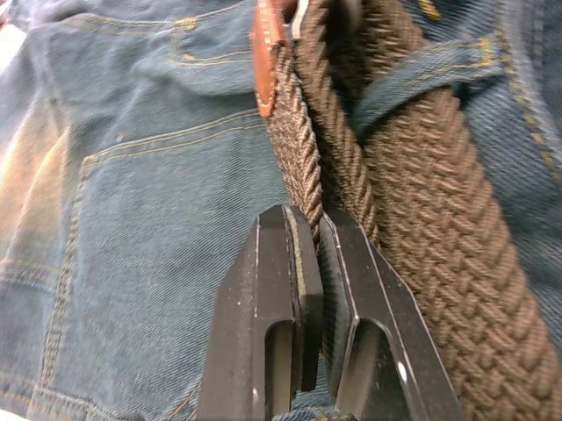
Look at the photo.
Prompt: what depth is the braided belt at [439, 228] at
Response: Depth: 3.3 in.

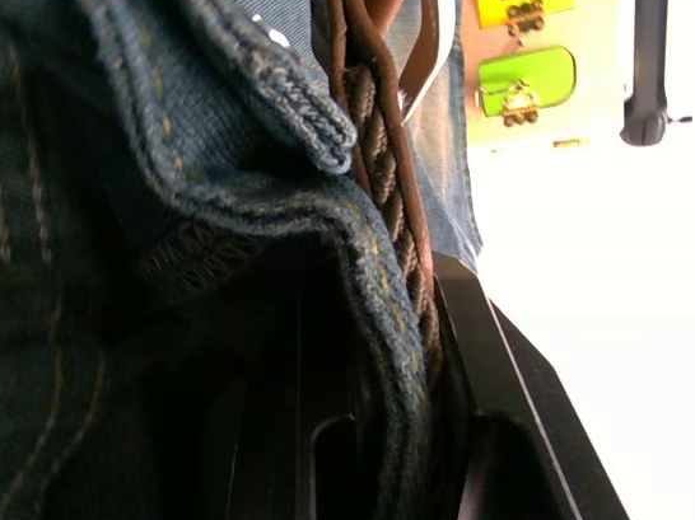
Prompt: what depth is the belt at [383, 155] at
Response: Depth: 2.6 in.

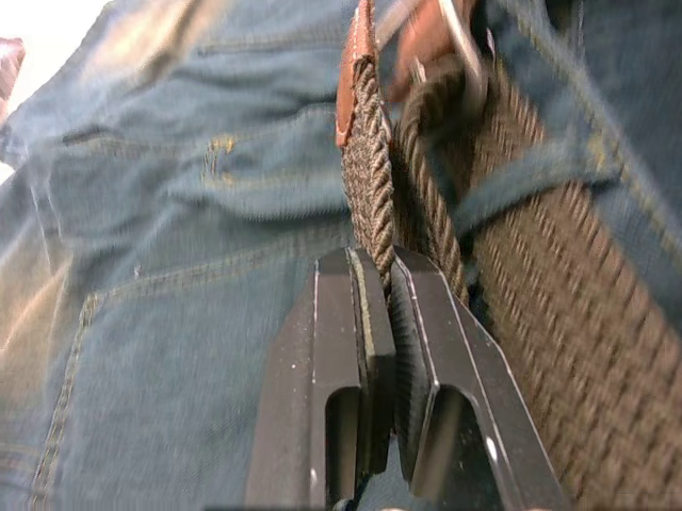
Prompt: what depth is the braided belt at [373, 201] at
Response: Depth: 3.5 in.

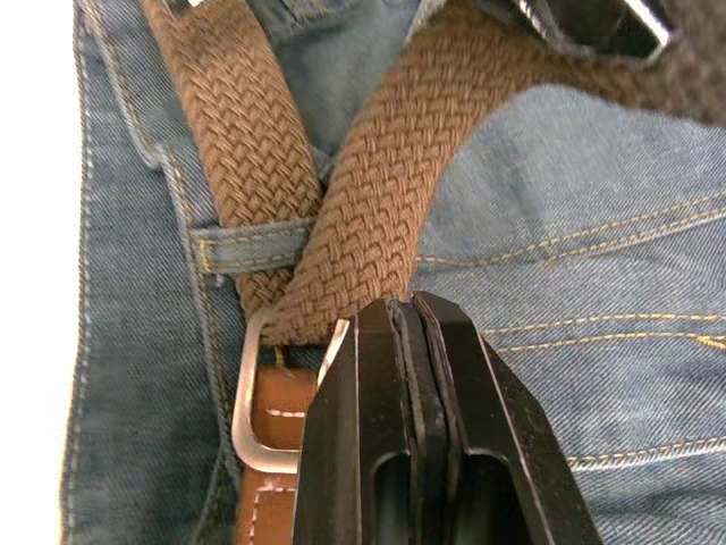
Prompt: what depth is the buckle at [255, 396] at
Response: Depth: 4.0 in.

